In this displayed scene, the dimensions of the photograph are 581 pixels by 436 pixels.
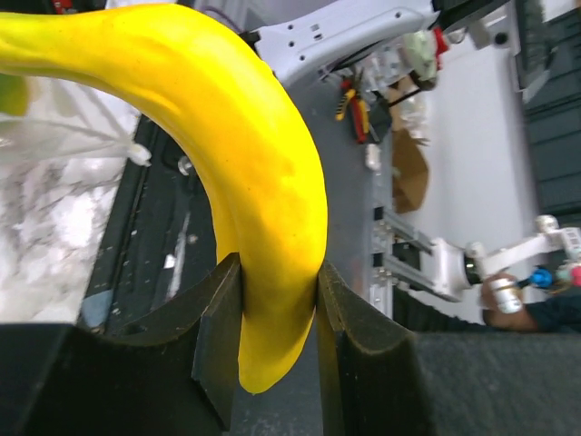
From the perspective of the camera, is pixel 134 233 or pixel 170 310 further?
pixel 134 233

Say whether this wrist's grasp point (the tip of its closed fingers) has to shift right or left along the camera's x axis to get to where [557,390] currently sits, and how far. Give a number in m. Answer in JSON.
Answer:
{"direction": "right", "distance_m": 0.030}

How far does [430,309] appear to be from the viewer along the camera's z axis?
101.4 centimetres

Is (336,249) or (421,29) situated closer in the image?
(421,29)

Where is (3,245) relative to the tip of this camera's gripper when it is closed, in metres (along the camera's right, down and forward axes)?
(-0.255, 0.002, 0.168)

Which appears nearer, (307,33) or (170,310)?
(170,310)

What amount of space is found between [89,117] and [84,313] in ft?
0.70

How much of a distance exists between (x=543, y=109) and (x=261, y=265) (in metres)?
2.47

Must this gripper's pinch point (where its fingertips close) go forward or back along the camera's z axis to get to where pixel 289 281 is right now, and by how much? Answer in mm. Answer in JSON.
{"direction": "back", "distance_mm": 38}

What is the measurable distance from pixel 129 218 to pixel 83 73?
1.128ft

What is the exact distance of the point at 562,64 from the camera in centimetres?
198.9

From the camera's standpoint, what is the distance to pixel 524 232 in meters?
1.95

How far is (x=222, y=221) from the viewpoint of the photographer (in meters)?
0.13

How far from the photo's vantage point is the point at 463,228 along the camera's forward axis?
219.4cm

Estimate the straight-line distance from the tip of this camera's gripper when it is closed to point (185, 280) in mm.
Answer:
323

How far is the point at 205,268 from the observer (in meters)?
0.46

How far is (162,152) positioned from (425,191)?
228.4 centimetres

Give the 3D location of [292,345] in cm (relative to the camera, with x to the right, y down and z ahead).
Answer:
(0.0, 1.1, 3.2)

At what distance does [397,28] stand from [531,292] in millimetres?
642

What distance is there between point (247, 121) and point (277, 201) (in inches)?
0.97

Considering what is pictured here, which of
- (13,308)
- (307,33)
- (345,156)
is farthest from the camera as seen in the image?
(345,156)

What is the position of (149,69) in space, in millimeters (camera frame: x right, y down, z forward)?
(-36, -38, 89)

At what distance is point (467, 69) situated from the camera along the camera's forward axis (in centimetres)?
257.0

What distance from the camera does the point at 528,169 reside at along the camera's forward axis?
2.04 meters

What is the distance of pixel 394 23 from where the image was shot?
37.4 centimetres

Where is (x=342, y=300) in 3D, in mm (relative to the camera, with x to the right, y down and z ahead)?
(14, 21, 97)

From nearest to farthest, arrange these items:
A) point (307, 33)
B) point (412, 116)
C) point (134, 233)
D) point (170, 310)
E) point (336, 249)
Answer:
point (170, 310) < point (307, 33) < point (134, 233) < point (336, 249) < point (412, 116)
